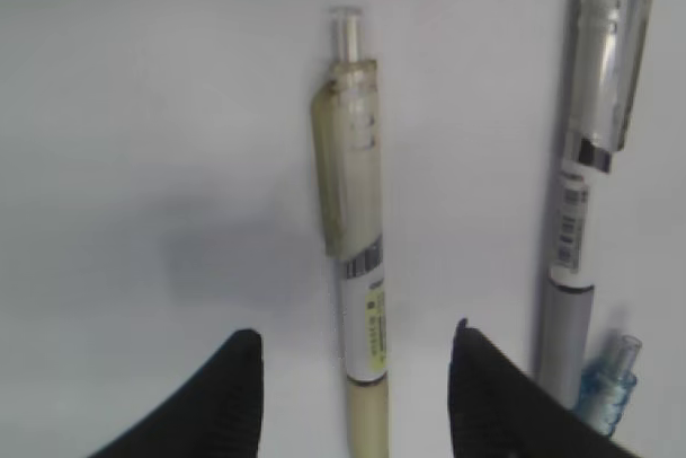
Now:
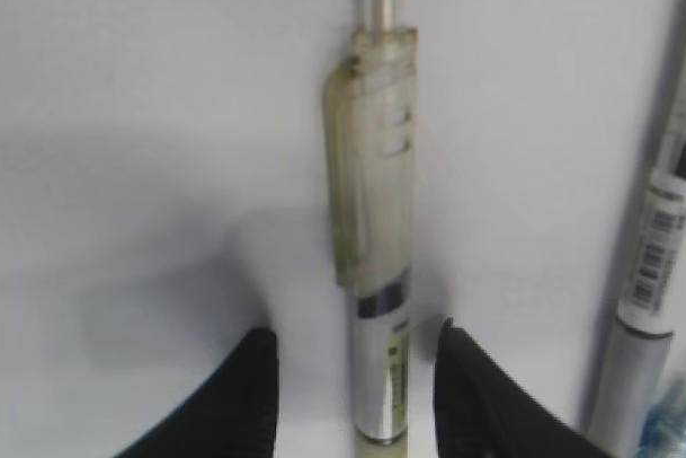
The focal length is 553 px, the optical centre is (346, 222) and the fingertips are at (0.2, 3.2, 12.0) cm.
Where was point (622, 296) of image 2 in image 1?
[551, 260]
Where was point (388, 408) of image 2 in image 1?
[369, 354]
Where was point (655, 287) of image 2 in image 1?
[571, 249]
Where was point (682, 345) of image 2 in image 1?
[608, 304]
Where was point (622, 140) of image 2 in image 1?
[536, 137]
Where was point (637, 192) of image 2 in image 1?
[552, 176]
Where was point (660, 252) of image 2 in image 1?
[572, 221]
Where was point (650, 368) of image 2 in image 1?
[579, 318]
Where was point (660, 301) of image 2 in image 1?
[577, 260]
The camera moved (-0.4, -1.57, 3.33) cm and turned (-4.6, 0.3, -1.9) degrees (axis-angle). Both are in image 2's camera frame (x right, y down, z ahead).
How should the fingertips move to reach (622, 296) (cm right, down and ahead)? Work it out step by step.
Match in image 1: (551, 260)
Lens distortion: small
Corrected for the turn = (551, 260) rotated by (4.6, -0.3, 1.9) degrees = (547, 222)
Shift in x = 547 - 622 = -75 px
Pixels from centre = 547 - 346 = 201 px
Depth = (focal length × move right - pixels from centre × move ahead) / shift = (553 × (-0.4) - 201 × 3.33) / (-75) = (-221.2 - 669.33) / (-75) = -890.53 / (-75) = 11.9 cm
Right of the camera = (x - centre x) × depth / focal length = (622 - 346) × 11.9 / 553 = 5.9 cm
Down from the camera = (y - centre y) × depth / focal length = (296 - 222) × 11.9 / 553 = 1.6 cm
Offset = (right, down, depth) - fingertips = (5.9, 1.6, 11.9) - (0.2, 3.2, 12.0) = (5.7, -1.6, -0.1) cm
Between the fingers? no
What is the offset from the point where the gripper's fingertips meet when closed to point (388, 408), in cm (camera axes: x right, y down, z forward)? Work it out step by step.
Match in image 1: (369, 354)
Lens distortion: small
Corrected for the turn = (369, 354) rotated by (4.6, -0.3, 1.9) degrees = (362, 308)
Shift in y = 308 - 408 = -100 px
Pixels from centre = 308 - 222 = 86 px
Depth = (focal length × move down - pixels from centre × move ahead) / shift = (553 × (-1.57) - 86 × 3.33) / (-100) = (-868.21 - 286.38) / (-100) = -1154.59 / (-100) = 11.5 cm
Right of the camera = (x - centre x) × depth / focal length = (388 - 346) × 11.5 / 553 = 0.9 cm
Down from the camera = (y - centre y) × depth / focal length = (408 - 222) × 11.5 / 553 = 3.9 cm
Offset = (right, down, depth) - fingertips = (0.9, 3.9, 11.5) - (0.2, 3.2, 12.0) = (0.7, 0.7, -0.5) cm
Between the fingers? yes
